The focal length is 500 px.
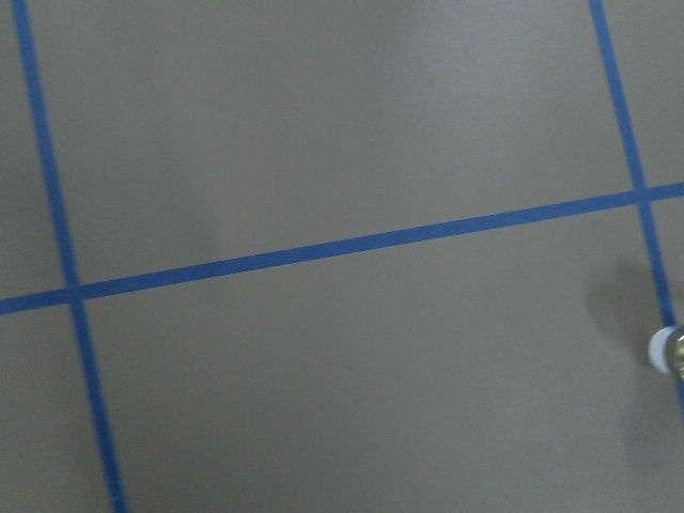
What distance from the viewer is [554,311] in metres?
0.349

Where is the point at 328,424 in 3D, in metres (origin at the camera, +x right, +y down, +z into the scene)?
(-0.009, 0.114, 0.339)

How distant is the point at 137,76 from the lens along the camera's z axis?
13.26 inches

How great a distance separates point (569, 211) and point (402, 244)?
0.121m

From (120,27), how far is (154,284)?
0.177m

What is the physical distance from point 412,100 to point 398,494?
0.273 m

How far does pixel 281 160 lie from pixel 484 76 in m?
0.155

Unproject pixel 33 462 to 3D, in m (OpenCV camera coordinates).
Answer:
(-0.206, 0.136, 0.329)

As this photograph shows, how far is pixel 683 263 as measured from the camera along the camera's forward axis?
13.99 inches

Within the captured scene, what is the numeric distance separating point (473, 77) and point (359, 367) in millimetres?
218

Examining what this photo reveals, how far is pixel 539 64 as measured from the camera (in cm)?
35.3

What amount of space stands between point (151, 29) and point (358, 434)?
0.311 m

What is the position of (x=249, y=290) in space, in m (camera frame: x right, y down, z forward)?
(-0.063, 0.022, 0.338)

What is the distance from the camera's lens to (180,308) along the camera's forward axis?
0.336 m

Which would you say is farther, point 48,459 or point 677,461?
point 677,461

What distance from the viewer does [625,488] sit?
1.145 ft

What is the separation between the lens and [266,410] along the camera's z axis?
337mm

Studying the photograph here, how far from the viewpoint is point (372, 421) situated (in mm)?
341

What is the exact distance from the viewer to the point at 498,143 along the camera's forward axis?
0.350m
